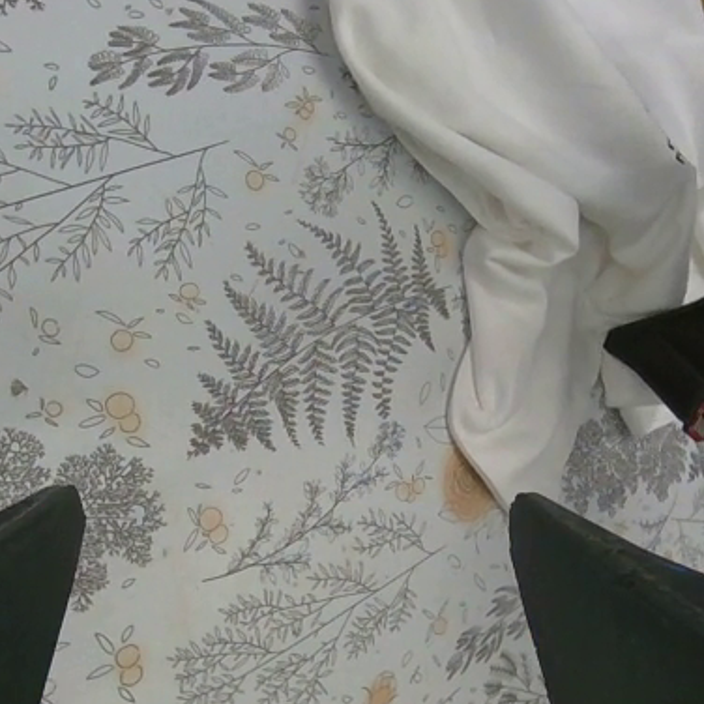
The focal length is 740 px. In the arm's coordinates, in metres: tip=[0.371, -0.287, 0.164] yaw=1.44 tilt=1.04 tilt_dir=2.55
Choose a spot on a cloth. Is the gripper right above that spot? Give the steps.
Cloth: pixel (553, 90)
Going straight down, the gripper lands at: (60, 470)
Error right in the image ≈ 0.200 m
Error up in the image ≈ 0.168 m
Image right, in the arm's axes = (cos(yaw), sin(yaw)) = (cos(1.44), sin(1.44)) = (0.130, 0.991)
Image up, in the arm's axes = (-sin(yaw), cos(yaw)) = (-0.991, 0.130)
Move = error right * image right + error up * image up = 0.200 * (0.130, 0.991) + 0.168 * (-0.991, 0.130) = (-0.140, 0.220) m
Goal = tip + move = (0.371, -0.287) + (-0.140, 0.220) = (0.231, -0.067) m
Distance to move = sqrt((-0.140)^2 + 0.220^2) = 0.261 m
Lined up (within 0.02 m)? 0.261 >= 0.02, so no
